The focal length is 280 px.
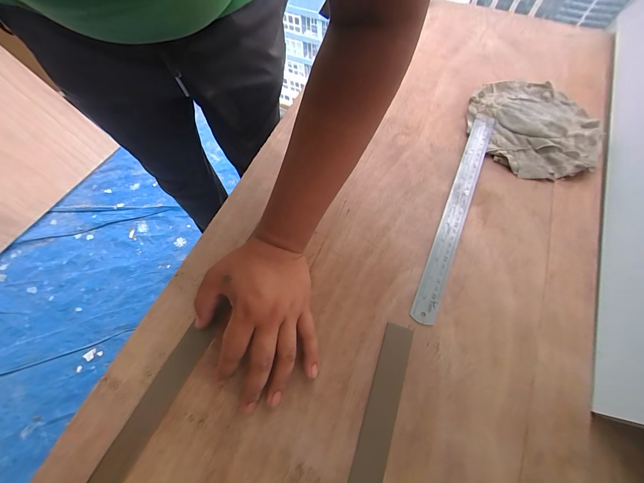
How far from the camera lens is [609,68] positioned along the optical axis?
48.7cm

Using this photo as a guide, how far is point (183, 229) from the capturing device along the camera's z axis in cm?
104.7

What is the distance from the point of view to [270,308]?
0.261m

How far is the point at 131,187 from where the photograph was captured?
3.702ft

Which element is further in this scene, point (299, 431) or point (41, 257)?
point (41, 257)

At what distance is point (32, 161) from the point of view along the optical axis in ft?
3.411

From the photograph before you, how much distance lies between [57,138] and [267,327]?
4.467ft

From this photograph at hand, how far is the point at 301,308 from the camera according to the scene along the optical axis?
287mm

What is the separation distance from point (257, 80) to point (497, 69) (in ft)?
1.314

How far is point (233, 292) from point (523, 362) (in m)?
0.298

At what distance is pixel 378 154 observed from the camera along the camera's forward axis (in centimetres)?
40.2

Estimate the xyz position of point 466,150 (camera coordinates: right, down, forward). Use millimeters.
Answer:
(206, -130, 397)

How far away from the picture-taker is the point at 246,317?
0.254m

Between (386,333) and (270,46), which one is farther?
(270,46)

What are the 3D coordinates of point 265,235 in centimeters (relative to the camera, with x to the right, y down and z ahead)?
(-5.9, -0.7, 29.0)

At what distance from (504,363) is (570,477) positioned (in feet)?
0.332

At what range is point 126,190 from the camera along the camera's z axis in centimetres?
112.6

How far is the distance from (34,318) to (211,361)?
3.372ft

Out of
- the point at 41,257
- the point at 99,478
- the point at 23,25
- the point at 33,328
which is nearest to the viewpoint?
the point at 99,478

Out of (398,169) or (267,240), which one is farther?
(398,169)

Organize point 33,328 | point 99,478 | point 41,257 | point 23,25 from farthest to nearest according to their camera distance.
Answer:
1. point 41,257
2. point 33,328
3. point 23,25
4. point 99,478

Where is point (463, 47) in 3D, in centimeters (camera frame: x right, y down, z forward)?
(25.7, -35.2, 50.8)

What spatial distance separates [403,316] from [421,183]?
0.185 meters
